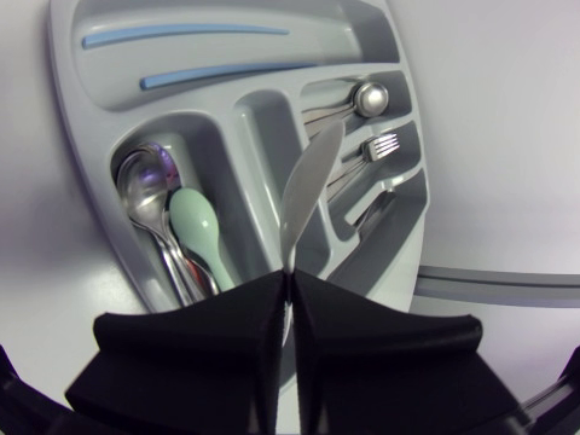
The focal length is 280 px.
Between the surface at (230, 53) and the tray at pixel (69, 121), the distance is 12.9cm.
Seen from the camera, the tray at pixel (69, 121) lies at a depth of 7.9cm.
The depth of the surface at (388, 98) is 31.3cm.
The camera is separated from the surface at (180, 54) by 14.1cm.
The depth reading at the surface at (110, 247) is 12.2cm.
